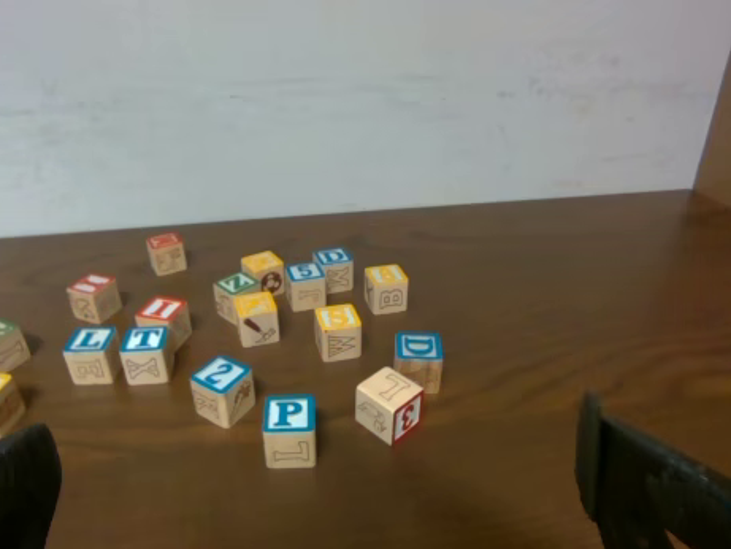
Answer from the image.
### From this photo, how wide is the yellow-faced cube located at 338,319? Reply in plain English.
A gripper closing on the yellow-faced cube located at 338,319 needs an opening of about 3 cm.

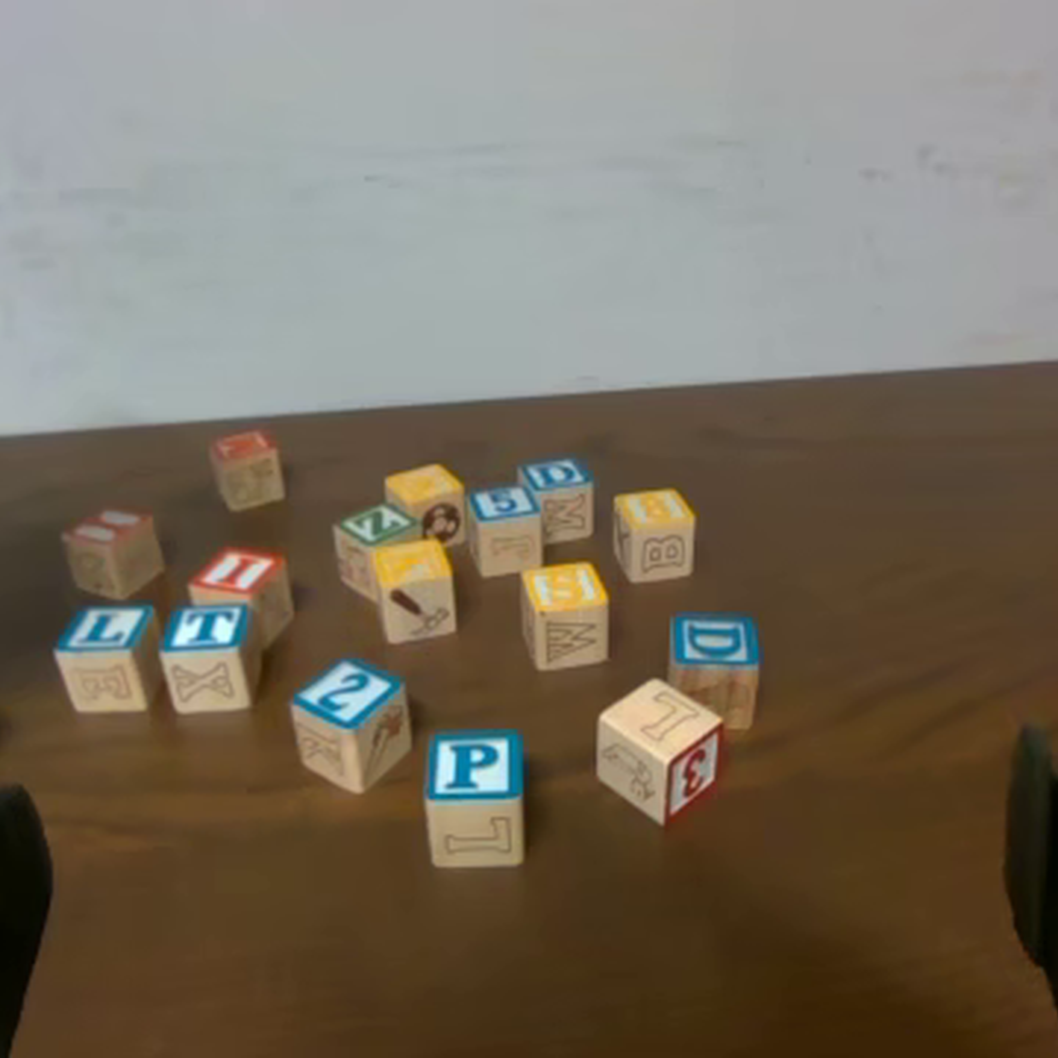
### From this photo, how wide is the picture cube located at 474,765? Reply in plain English.
A gripper closing on the picture cube located at 474,765 needs an opening of about 3 cm.

